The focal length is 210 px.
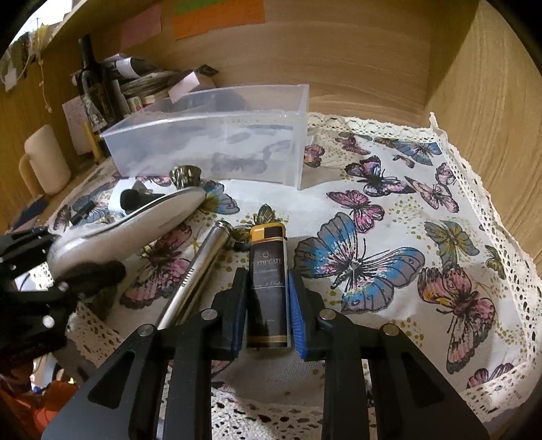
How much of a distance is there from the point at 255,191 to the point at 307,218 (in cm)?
5.9

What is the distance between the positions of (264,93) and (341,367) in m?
0.33

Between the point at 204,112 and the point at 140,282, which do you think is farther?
the point at 204,112

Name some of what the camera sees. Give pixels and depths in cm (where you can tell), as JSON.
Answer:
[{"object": "butterfly tablecloth", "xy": [390, 254], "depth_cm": 12.9}, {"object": "wooden back wall", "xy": [339, 51], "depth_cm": 26.5}, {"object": "metal tube", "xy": [196, 278], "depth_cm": 12.4}, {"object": "clear plastic bin", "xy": [210, 149]}, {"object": "lighter", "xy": [269, 288], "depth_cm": 10.8}]

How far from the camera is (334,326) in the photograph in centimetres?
7.0

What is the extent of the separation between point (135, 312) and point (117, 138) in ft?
0.67

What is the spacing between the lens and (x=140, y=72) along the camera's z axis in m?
0.30

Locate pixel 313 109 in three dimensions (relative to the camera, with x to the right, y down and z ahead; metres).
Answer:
(0.096, -0.231, 0.365)

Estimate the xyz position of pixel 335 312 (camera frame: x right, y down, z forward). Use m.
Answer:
(0.029, 0.037, 0.079)

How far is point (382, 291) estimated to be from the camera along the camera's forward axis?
108 mm

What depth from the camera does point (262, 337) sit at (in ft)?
0.31

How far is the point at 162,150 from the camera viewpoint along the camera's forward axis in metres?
0.20

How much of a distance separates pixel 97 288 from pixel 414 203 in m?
0.28

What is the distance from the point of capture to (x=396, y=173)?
208mm

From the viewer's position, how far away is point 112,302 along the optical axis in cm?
12.0

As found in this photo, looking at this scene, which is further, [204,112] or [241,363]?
[204,112]

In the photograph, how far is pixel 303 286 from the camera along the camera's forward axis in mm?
100

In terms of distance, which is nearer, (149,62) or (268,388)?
(268,388)
